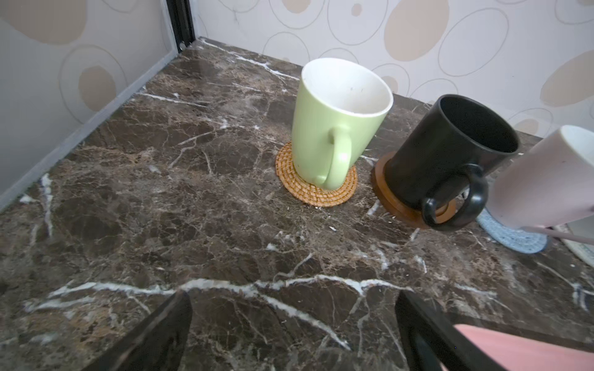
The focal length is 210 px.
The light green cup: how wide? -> 2.8 inches
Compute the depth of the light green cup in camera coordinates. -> 8.9 inches
